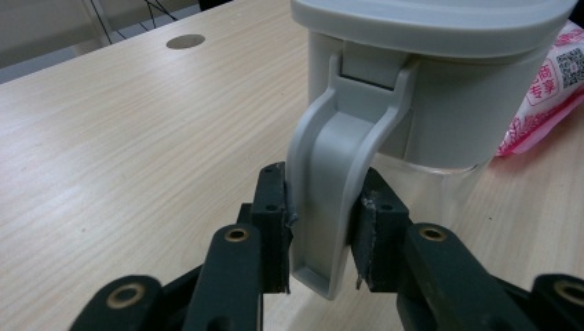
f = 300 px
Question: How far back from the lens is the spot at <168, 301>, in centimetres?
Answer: 6.3 centimetres

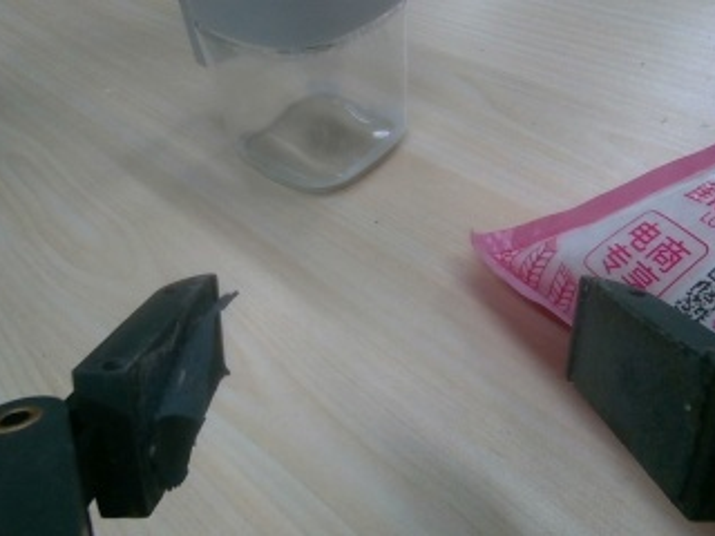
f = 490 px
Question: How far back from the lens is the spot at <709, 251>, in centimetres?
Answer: 12.4 centimetres

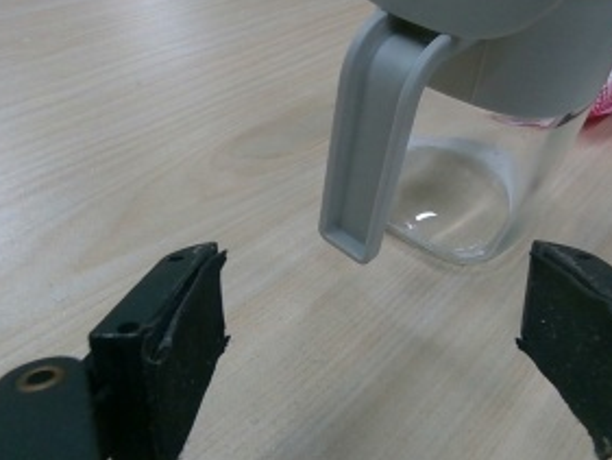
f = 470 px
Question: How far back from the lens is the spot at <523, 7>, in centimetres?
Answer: 9.6 centimetres

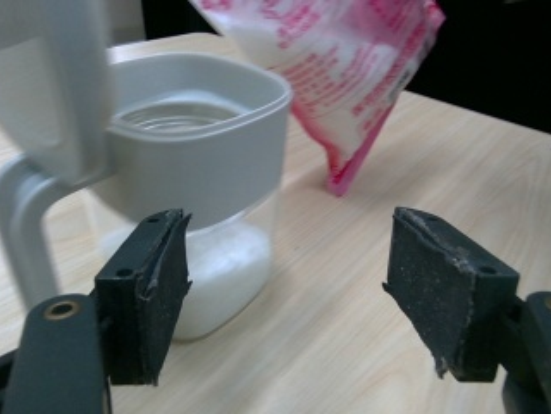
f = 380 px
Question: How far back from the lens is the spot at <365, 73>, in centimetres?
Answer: 21.3 centimetres

